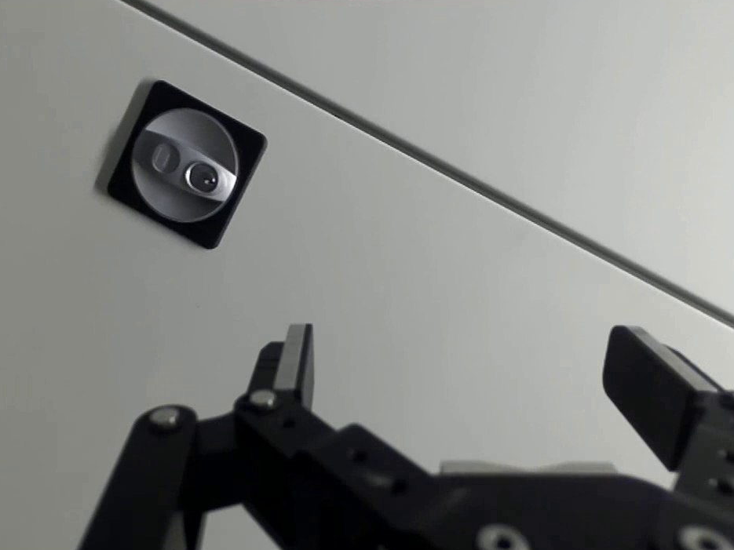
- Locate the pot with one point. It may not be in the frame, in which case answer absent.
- absent
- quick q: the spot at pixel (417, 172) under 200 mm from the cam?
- No.
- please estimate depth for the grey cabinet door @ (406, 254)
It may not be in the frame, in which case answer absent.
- It's 330 mm away.
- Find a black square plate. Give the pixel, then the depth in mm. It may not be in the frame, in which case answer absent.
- (186, 163), 328 mm
